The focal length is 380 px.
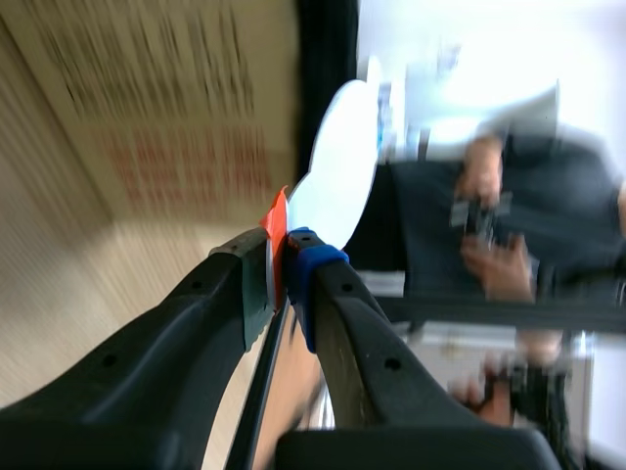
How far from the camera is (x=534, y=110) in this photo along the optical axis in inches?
92.45

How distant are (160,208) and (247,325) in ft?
0.293

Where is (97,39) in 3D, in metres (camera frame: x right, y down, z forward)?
(-0.074, -0.065, 0.126)

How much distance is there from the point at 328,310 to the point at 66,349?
138 mm

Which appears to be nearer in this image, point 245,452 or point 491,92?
point 245,452

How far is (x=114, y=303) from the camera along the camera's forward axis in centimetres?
18.8

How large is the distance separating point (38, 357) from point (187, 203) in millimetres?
83

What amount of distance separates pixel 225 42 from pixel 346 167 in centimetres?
7.0

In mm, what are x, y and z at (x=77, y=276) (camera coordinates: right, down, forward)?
(-106, 19, 165)

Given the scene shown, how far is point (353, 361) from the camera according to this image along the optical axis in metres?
0.065

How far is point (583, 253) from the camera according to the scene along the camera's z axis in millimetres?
970

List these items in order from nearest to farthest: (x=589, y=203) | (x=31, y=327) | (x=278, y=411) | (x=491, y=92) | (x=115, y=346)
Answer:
(x=115, y=346)
(x=31, y=327)
(x=278, y=411)
(x=589, y=203)
(x=491, y=92)

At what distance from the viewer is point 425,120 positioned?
2.512 meters

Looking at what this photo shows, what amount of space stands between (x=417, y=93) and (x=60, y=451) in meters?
2.678

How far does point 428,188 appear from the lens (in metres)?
1.018

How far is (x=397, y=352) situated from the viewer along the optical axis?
6.5cm

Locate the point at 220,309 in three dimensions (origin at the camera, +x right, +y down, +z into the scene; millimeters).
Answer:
(-22, 17, 86)

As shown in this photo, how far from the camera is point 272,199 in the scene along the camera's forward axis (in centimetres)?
15.2

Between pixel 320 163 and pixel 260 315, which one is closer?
pixel 260 315

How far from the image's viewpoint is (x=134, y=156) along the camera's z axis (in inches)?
6.08

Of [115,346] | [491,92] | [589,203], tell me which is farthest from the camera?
[491,92]

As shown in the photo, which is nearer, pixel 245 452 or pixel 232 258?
pixel 232 258

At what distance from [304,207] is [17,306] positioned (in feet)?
0.368
